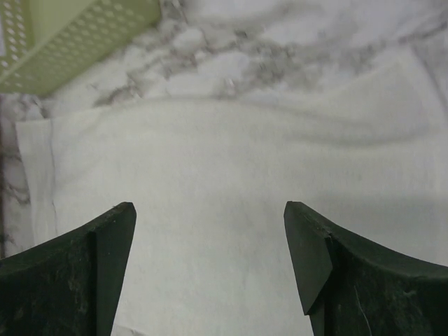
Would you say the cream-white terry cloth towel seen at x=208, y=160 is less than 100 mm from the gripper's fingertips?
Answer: No.
